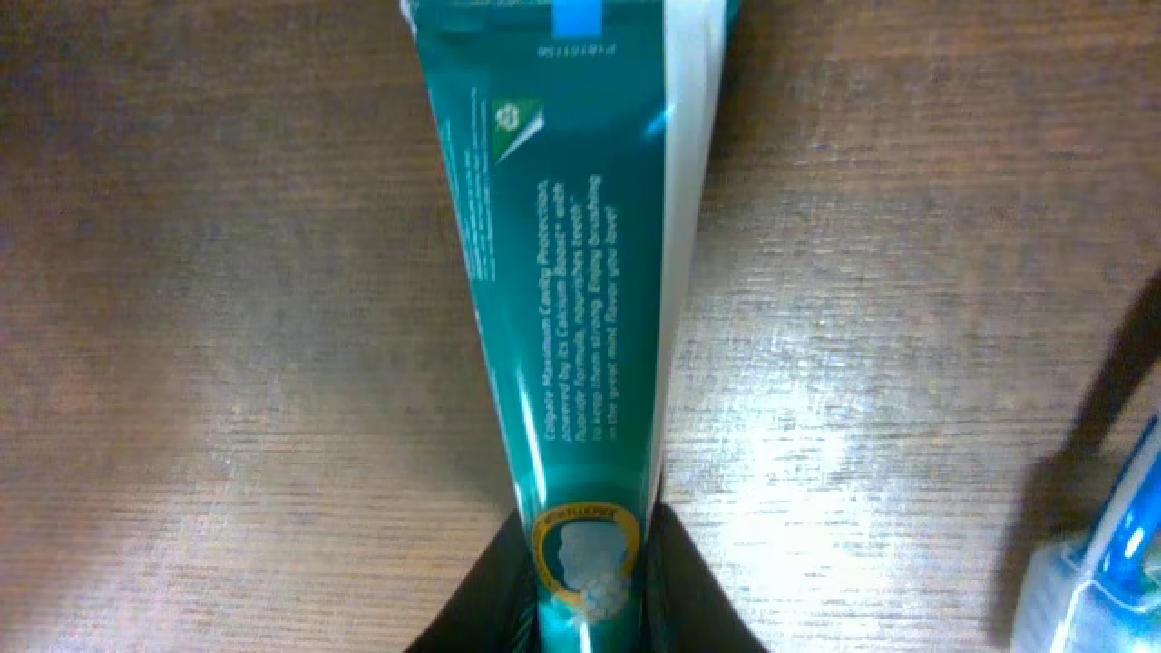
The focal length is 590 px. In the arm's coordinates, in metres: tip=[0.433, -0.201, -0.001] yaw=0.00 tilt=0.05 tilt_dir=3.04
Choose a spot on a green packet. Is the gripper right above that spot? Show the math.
Green packet: at (574, 82)
Where the gripper would land: (574, 540)
Error right in the image: about 0.001 m
Error up in the image: about 0.069 m
Image right, in the arm's axes = (cos(yaw), sin(yaw)) = (cos(0.00), sin(0.00)) = (1.000, 0.000)
Image up, in the arm's axes = (-sin(yaw), cos(yaw)) = (0.000, 1.000)
Move = error right * image right + error up * image up = 0.001 * (1.000, 0.000) + 0.069 * (0.000, 1.000) = (0.001, 0.069) m
New position = tip + move = (0.433, -0.201) + (0.001, 0.069) = (0.434, -0.132) m
Length of the move = sqrt(0.001^2 + 0.069^2) = 0.069 m
Lined up (within 0.02 m)? 0.069 >= 0.02, so no
